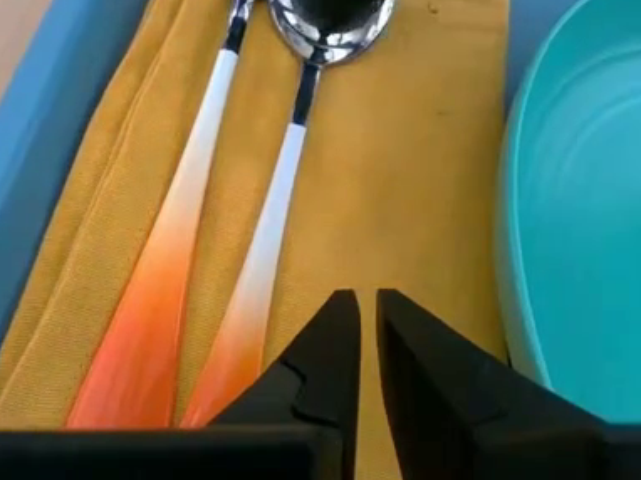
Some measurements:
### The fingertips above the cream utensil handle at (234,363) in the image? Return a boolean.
True.

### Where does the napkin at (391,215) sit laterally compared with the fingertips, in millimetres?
That's 12 millimetres to the right.

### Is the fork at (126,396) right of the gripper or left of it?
Looks like left.

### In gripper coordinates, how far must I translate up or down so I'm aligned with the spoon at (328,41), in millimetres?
It's 48 millimetres up in the gripper's frame.

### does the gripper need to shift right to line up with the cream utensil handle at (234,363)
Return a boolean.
False

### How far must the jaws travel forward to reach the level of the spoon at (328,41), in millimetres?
Something like 75 millimetres.

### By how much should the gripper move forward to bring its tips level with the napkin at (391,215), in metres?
0.046 metres or so.

